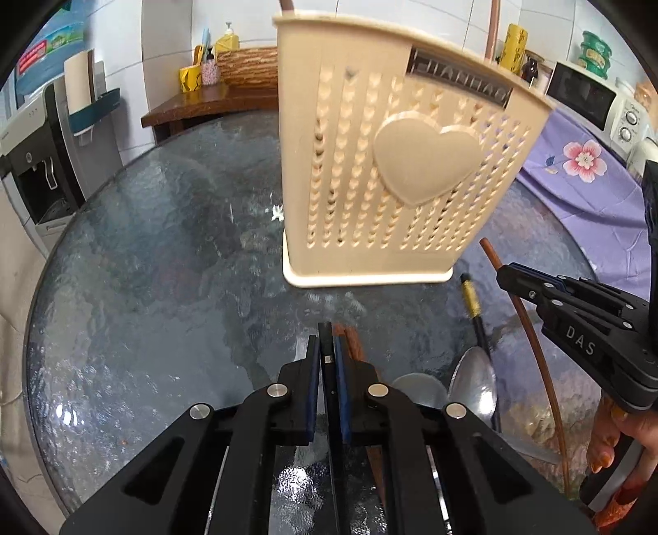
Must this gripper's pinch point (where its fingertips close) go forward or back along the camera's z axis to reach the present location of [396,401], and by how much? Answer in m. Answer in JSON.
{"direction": "back", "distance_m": 0.058}

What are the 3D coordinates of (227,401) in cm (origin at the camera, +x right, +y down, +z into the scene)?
(-5.7, 7.1, 12.2)

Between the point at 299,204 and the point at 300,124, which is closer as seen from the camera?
the point at 300,124

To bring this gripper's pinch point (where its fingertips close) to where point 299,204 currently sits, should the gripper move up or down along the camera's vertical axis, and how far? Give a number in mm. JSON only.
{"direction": "up", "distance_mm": 71}

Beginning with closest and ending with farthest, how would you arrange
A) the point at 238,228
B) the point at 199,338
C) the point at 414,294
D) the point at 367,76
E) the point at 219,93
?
1. the point at 367,76
2. the point at 199,338
3. the point at 414,294
4. the point at 238,228
5. the point at 219,93

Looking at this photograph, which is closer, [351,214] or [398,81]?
[398,81]

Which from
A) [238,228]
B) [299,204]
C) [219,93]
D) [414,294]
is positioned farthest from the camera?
[219,93]

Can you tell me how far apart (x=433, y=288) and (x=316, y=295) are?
9.1 cm

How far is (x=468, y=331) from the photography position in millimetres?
165

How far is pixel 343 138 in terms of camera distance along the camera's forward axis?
93 mm

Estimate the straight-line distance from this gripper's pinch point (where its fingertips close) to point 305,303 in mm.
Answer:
44

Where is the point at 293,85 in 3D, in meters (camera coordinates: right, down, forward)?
(-0.013, -0.070, 0.073)

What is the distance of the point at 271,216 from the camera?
8.58 inches

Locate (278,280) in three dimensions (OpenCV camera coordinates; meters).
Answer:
(-0.036, 0.002, 0.177)

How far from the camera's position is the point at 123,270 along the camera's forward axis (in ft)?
0.541

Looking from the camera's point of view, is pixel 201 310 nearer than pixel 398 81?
No

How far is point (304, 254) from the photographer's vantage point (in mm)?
156

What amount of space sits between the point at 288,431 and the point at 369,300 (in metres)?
0.119

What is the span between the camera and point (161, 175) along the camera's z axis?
25.9 centimetres

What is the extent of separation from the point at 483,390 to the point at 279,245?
0.585 ft

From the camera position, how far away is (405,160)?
0.337 feet

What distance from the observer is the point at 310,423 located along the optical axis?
0.069m

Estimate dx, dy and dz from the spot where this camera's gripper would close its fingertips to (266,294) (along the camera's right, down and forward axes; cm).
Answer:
(-4.2, -2.2, 3.8)

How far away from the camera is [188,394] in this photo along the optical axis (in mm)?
120

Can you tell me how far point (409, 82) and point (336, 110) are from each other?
3.2 centimetres

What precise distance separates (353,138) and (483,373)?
0.475ft

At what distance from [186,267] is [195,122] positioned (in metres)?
0.660
